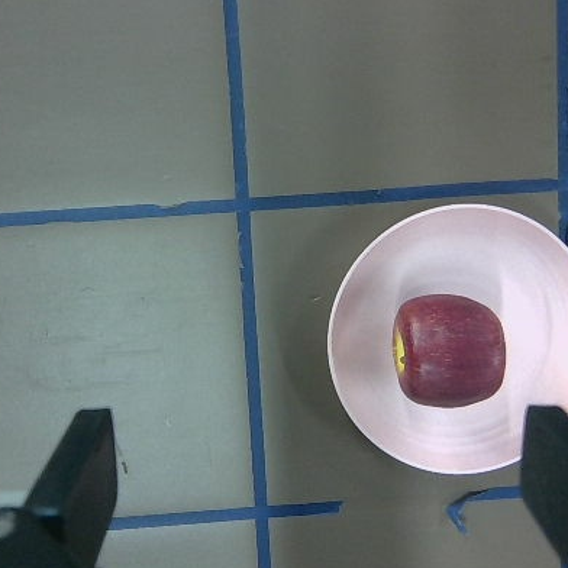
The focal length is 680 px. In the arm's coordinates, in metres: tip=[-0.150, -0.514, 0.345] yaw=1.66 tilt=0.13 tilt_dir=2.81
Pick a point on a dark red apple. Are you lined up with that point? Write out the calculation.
Dark red apple: at (448, 341)
Spot straight below the gripper: (269, 273)
Error right in the image ≈ 0.111 m
Error up in the image ≈ -0.037 m
Image right, in the arm's axes = (cos(yaw), sin(yaw)) = (cos(1.66), sin(1.66)) = (-0.089, 0.996)
Image up, in the arm's axes = (-sin(yaw), cos(yaw)) = (-0.996, -0.089)
Move = error right × image right + error up × image up = 0.111 × (-0.089, 0.996) + (-0.037) × (-0.996, -0.089) = (0.027, 0.114) m
New position = tip + move = (-0.150, -0.514) + (0.027, 0.114) = (-0.123, -0.400) m
Length of the move = √(0.027² + 0.114²) = 0.117 m
Lined up (within 0.02 m)? 0.117 ≥ 0.02, so no
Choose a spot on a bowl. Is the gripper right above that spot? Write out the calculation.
Bowl: at (486, 254)
Spot straight below the gripper: (269, 273)
Error right in the image ≈ 0.159 m
Error up in the image ≈ 0.013 m
Image right, in the arm's axes = (cos(yaw), sin(yaw)) = (cos(1.66), sin(1.66)) = (-0.089, 0.996)
Image up, in the arm's axes = (-sin(yaw), cos(yaw)) = (-0.996, -0.089)
Move = error right × image right + error up × image up = 0.159 × (-0.089, 0.996) + 0.013 × (-0.996, -0.089) = (-0.027, 0.157) m
New position = tip + move = (-0.150, -0.514) + (-0.027, 0.157) = (-0.177, -0.357) m
Length of the move = √((-0.027)² + 0.157²) = 0.159 m
Lined up (within 0.02 m)? 0.159 ≥ 0.02, so no
